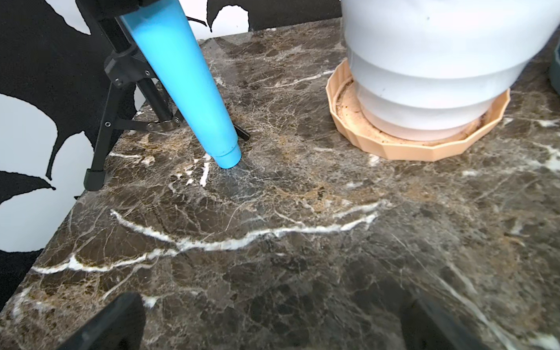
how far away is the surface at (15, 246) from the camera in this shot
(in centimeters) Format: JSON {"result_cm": 24.8}
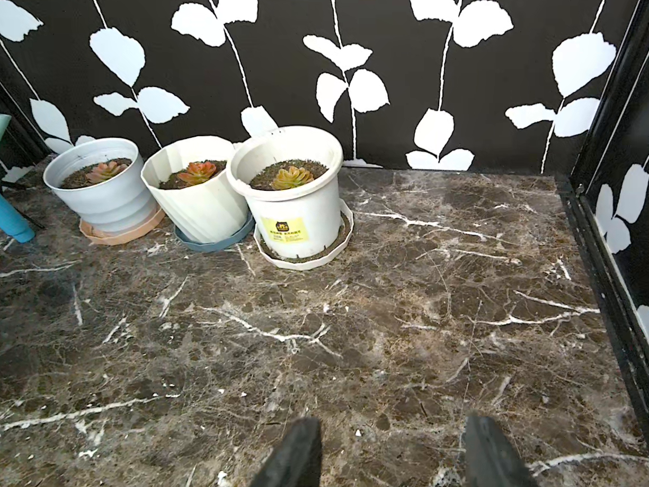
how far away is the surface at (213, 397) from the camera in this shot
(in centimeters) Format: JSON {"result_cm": 47.2}
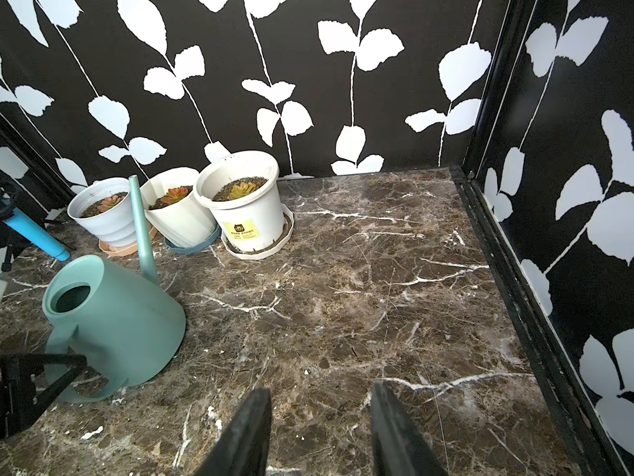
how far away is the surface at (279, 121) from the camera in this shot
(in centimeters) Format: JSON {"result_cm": 67.1}
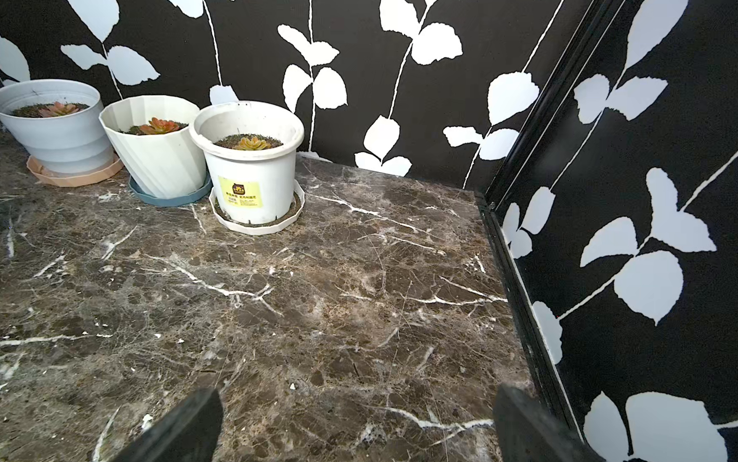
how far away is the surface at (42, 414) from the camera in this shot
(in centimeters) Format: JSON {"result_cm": 25.9}
